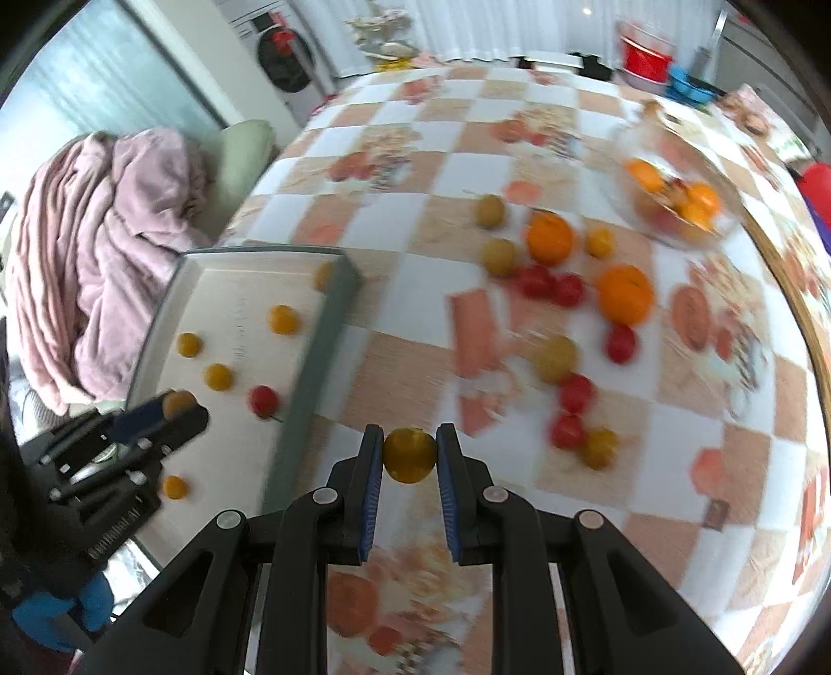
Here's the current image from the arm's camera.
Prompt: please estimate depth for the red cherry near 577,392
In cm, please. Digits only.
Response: 15.2

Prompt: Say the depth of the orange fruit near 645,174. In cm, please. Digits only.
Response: 16.6

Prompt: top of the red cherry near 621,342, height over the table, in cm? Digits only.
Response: 1.8

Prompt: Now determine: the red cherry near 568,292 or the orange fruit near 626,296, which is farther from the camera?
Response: red cherry

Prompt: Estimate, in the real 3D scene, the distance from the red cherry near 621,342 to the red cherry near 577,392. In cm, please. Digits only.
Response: 4.1

